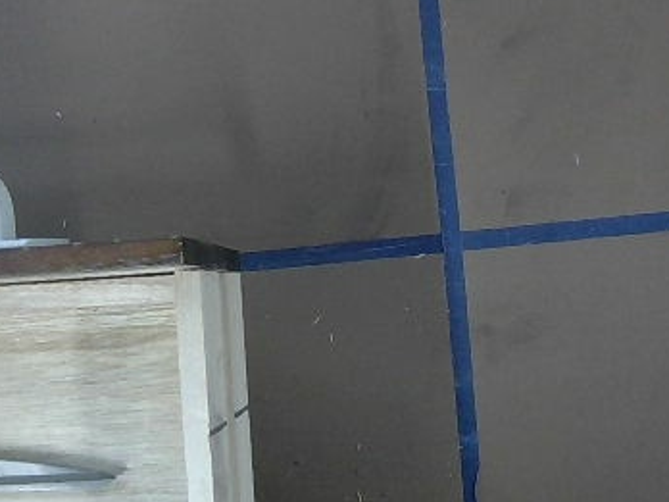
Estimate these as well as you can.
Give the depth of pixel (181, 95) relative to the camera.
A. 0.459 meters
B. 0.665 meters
A

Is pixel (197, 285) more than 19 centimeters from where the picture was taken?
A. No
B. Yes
B

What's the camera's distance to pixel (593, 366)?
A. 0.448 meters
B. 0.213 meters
A

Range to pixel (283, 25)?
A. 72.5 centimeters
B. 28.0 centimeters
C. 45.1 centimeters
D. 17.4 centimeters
C

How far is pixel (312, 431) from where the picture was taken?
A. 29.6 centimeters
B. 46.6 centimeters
B

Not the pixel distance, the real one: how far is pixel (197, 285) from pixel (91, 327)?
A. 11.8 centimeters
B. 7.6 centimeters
B

